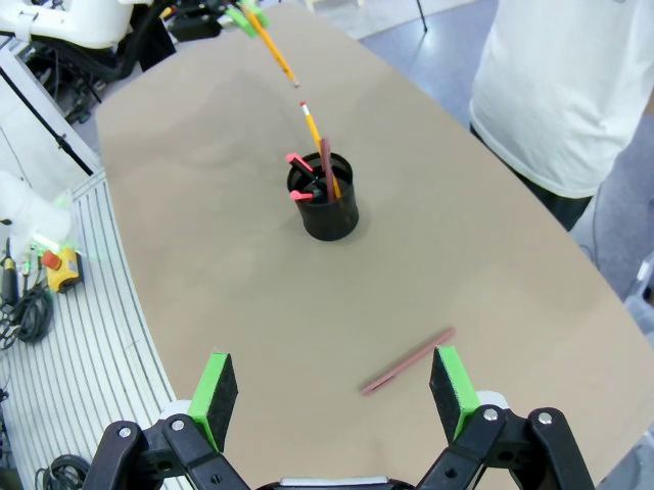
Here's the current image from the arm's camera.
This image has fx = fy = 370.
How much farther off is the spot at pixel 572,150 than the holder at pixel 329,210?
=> 70 millimeters
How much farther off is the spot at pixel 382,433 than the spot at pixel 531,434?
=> 327 millimeters
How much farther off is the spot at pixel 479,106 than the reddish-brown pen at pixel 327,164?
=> 230 millimeters
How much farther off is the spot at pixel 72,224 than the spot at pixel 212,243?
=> 243 millimeters
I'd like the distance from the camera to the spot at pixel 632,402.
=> 354 millimeters
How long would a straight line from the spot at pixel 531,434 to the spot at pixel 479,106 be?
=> 718 millimeters
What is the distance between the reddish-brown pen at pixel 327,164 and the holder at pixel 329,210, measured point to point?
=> 58 millimeters
